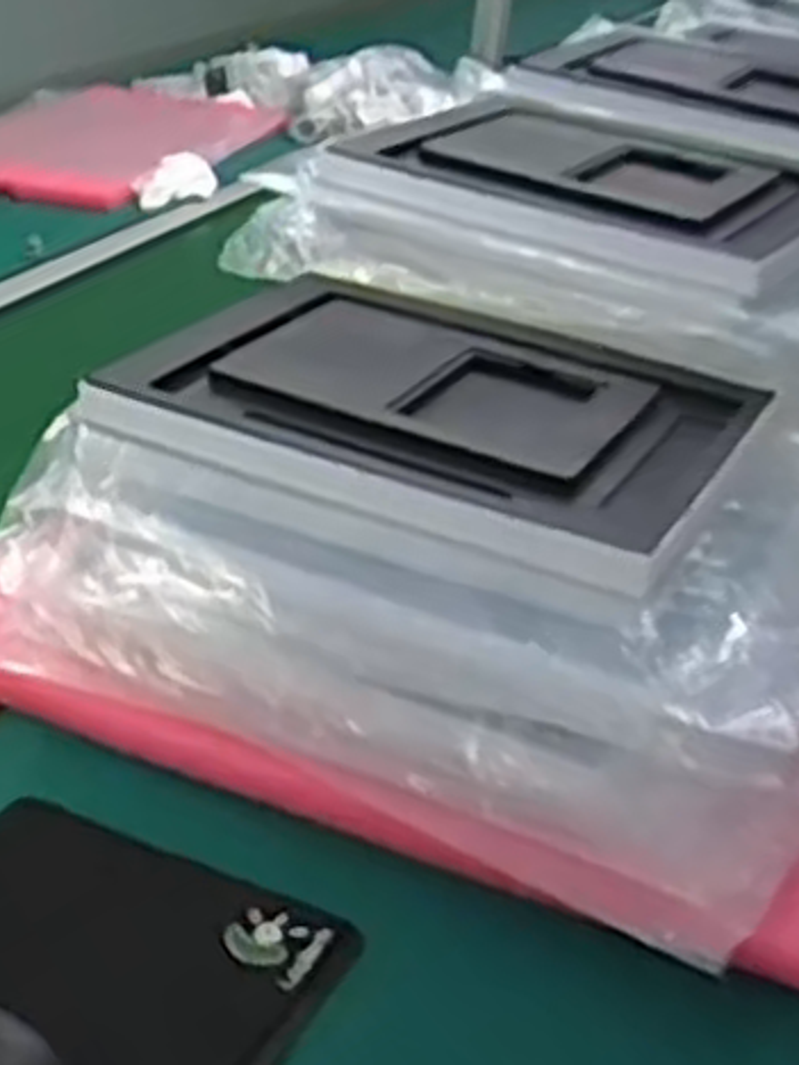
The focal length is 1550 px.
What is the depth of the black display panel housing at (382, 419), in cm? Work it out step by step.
Edge pixels: (81, 382), (679, 542)
Actual size: about 33.0 cm
Apparent size = sqrt((679 - 81)^2 + (542 - 382)^2) = 619 px
Depth = focal length * actual size / apparent size = 1550 * 33.0 / 619 = 82.6 cm
